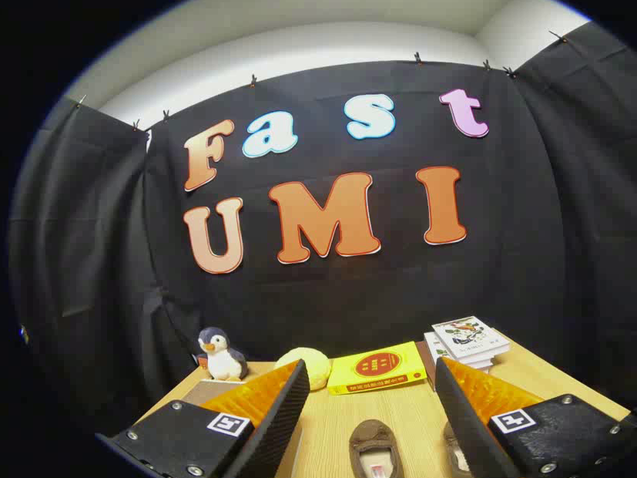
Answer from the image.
Q: How far away from the viewer does the spot at pixel (212, 270) sit?
A: Estimated at 96.3 centimetres.
Q: Estimate how far the spot at pixel (502, 139) lies from the spot at pixel (245, 183) in the physical scene.
A: ~105.3 centimetres
Q: Please compute the straight-line distance between the spot at pixel (212, 270) and the spot at pixel (318, 301).
A: Estimated: 46.0 centimetres.
Q: How far away from the viewer does the spot at pixel (313, 153) sit?
A: The depth is 89.3 centimetres.
Q: How far is the spot at pixel (502, 139) from me, looking through this camera?
A: About 75.5 centimetres.
Q: What's the range from the camera to the spot at pixel (318, 301)?
A: It's about 86.5 centimetres away.
Q: Is the gap between the camera and the spot at pixel (555, 238) smaller than 120 centimetres? Return a boolean.
A: true
